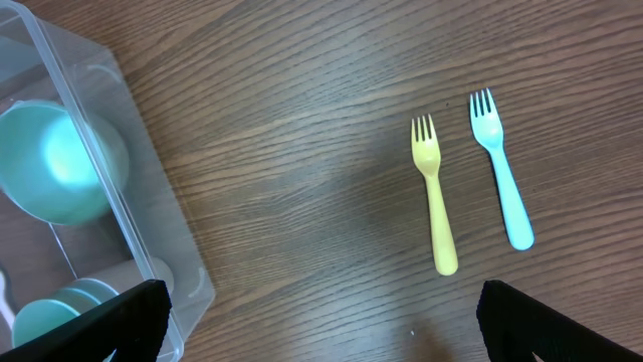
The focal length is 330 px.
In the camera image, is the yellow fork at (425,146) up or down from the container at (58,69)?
Down.
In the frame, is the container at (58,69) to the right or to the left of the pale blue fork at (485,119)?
Left.
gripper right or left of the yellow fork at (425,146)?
Left.
